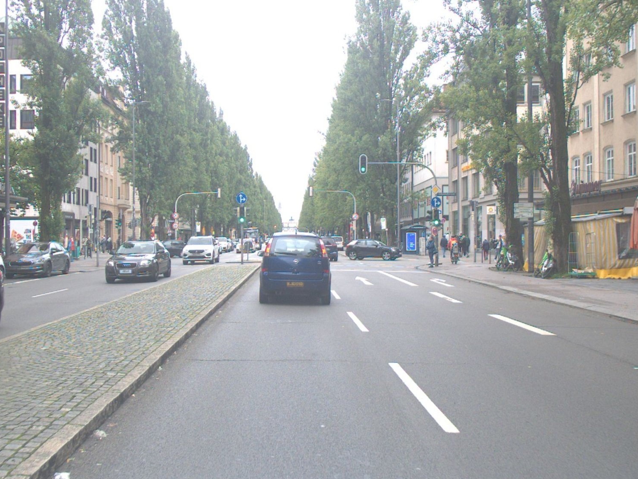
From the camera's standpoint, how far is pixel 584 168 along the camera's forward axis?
4220cm

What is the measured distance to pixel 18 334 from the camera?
32.3ft

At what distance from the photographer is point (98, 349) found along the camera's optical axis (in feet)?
27.6

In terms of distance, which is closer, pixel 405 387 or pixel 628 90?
pixel 405 387

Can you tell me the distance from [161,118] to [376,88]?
23.7 meters

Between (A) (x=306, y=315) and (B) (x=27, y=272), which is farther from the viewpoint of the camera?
(B) (x=27, y=272)

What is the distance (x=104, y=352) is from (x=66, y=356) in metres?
0.46

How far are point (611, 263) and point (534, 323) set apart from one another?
1511 centimetres

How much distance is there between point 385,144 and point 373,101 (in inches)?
224

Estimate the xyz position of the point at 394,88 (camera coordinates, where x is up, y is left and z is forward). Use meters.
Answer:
(15.57, -8.08, 74.97)

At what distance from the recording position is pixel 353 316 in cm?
1349

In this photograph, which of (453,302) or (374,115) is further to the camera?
(374,115)

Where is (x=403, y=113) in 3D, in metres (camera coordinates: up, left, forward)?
(13.09, -9.13, 75.55)

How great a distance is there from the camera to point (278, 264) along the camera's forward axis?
1537cm

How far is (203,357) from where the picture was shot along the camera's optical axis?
8545mm

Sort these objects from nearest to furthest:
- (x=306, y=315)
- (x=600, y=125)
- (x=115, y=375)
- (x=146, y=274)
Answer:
(x=115, y=375)
(x=306, y=315)
(x=146, y=274)
(x=600, y=125)

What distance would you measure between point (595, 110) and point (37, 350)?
3824 centimetres

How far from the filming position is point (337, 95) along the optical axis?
75.4 meters

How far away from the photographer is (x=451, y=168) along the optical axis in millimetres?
76926

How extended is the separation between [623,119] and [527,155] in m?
10.6

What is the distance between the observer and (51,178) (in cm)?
4309

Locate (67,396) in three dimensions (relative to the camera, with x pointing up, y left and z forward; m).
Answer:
(-1.28, 2.15, 5.86)

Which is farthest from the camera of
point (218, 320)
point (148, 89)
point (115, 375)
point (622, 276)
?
point (148, 89)
